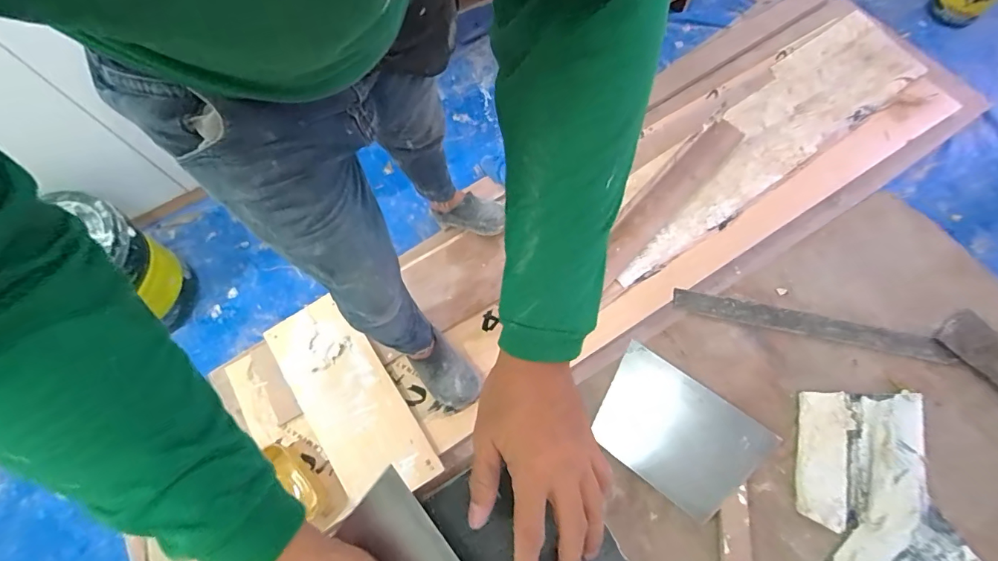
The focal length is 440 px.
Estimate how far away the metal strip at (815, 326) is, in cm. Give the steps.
Edge pixels: (674, 298), (952, 353)
True span ≈ 27.3 cm
Apparent span = √((952 - 674)² + (353 - 298)²) = 283 px
Depth = focal length · true span / apparent span = 440 · 27.3 / 283 = 42.4 cm
